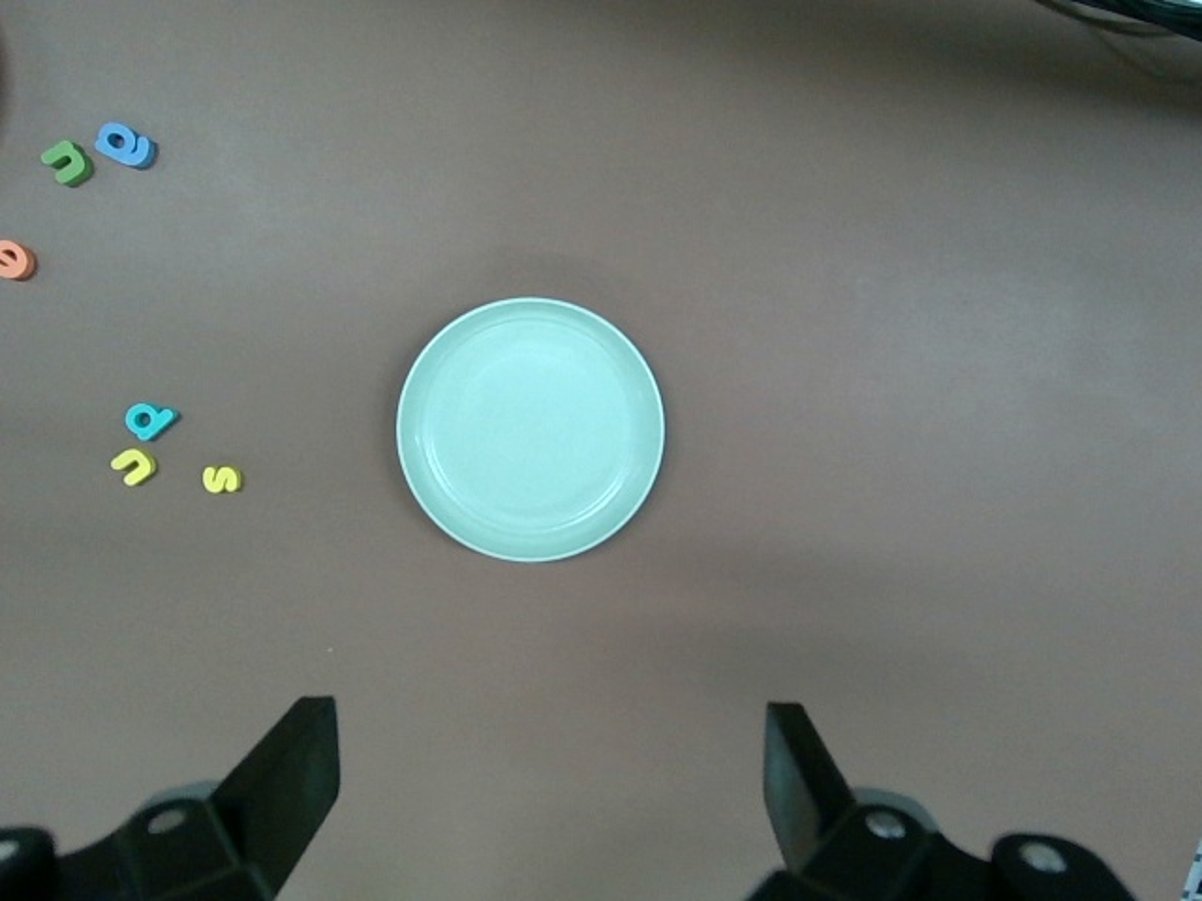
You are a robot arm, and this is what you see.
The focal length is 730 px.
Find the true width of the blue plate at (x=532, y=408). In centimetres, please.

Best guess: 19.8 centimetres.

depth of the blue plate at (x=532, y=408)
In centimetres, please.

Depth: 56.1 centimetres.

